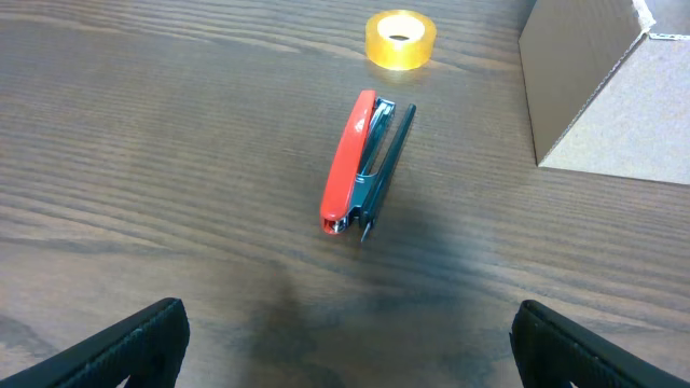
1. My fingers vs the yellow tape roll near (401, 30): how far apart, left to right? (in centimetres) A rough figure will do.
Roughly 4 centimetres to the right.
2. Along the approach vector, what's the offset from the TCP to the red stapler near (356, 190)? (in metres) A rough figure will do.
Roughly 0.11 metres.
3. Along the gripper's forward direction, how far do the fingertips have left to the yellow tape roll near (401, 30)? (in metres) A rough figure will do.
Something like 0.24 metres.
